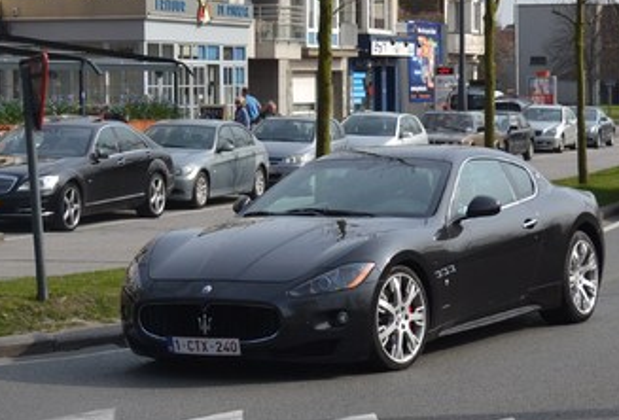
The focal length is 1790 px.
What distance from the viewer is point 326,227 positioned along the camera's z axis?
1194 centimetres

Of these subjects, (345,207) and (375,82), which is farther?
(375,82)

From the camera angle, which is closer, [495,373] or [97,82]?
[495,373]

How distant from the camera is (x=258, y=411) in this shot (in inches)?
401

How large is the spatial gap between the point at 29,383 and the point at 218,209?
19.0 meters

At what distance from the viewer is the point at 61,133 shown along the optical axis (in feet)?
88.4

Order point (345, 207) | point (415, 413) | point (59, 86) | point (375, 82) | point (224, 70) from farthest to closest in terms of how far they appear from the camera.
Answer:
1. point (375, 82)
2. point (224, 70)
3. point (59, 86)
4. point (345, 207)
5. point (415, 413)

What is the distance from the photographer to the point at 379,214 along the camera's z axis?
12.4m

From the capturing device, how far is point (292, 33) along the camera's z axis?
214 feet

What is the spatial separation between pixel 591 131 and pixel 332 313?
50606 mm

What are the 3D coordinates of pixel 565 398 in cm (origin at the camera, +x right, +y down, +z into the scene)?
(150, 110, 1050)

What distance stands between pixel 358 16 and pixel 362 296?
6271cm

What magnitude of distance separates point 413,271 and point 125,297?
1894 millimetres

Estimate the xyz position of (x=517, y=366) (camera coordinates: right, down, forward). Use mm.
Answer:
(1380, 1035, 11891)

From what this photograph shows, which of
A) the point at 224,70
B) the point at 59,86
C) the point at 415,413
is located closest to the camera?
the point at 415,413

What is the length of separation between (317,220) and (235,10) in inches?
1727

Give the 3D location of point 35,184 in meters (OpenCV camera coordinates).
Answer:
(-2.22, -0.21, 14.52)

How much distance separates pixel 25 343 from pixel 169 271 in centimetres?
187

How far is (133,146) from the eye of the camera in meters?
27.9

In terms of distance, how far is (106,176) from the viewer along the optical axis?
26.7m

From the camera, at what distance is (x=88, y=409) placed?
10295 millimetres

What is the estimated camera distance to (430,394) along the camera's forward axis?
10.7m

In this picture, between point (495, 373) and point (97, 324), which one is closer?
point (495, 373)
